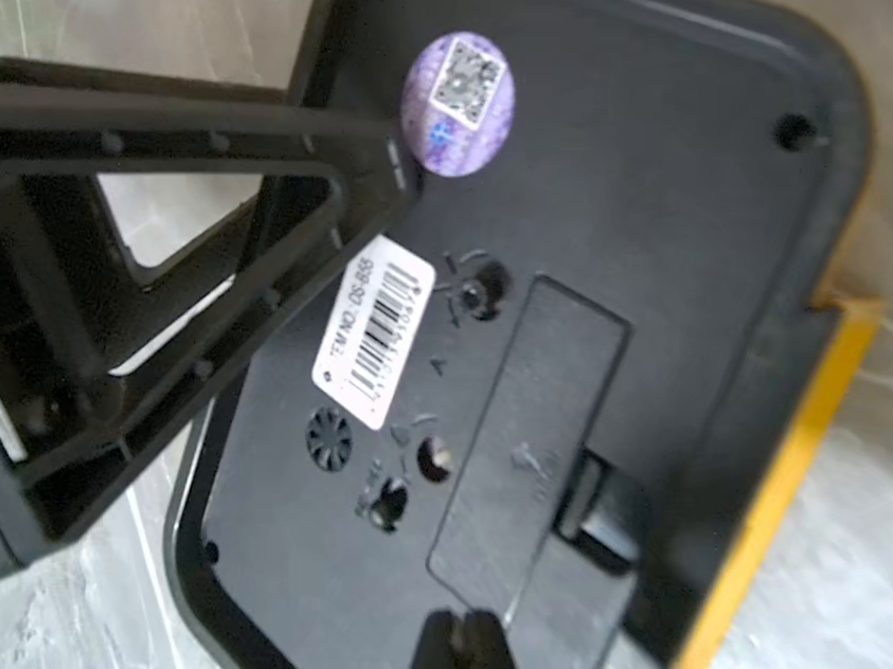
Prompt: Can you tell how far the paper barcode label near (385,285) is from the camera, in centimetres? Reply in plain English.
Response: About 12.7 centimetres.

